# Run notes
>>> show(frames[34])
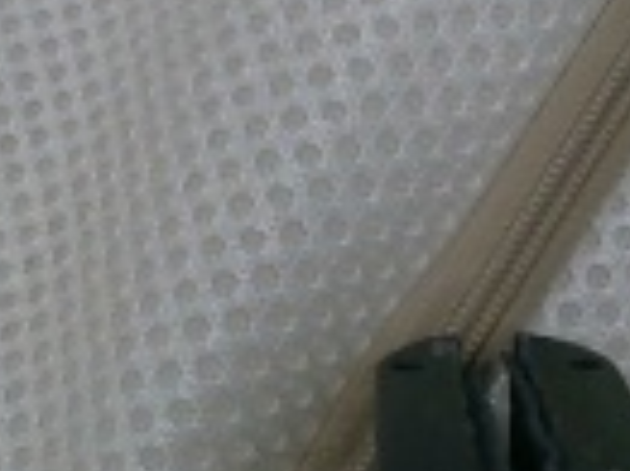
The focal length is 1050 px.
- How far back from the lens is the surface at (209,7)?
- Around 109 mm.
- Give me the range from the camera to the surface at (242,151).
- Around 102 mm.
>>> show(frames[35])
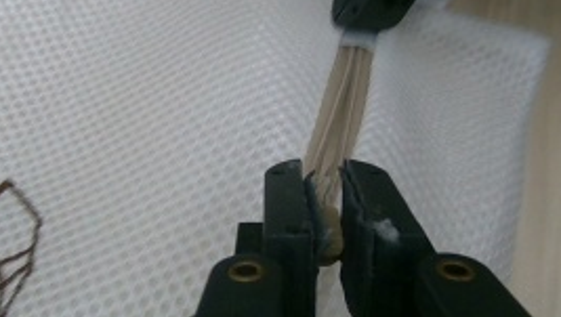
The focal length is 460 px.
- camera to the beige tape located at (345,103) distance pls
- Around 167 mm.
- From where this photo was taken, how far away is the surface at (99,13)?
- Around 187 mm.
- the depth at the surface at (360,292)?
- Around 82 mm.
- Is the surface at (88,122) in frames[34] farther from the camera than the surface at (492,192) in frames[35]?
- No.
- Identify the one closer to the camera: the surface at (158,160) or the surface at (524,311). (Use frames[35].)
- The surface at (524,311).
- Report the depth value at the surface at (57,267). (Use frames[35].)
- Around 145 mm.
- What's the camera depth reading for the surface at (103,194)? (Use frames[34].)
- Around 109 mm.
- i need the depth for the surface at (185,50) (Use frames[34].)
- Around 109 mm.
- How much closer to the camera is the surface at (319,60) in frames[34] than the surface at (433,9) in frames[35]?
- 81 mm.
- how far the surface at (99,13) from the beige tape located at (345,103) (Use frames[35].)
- Around 107 mm.
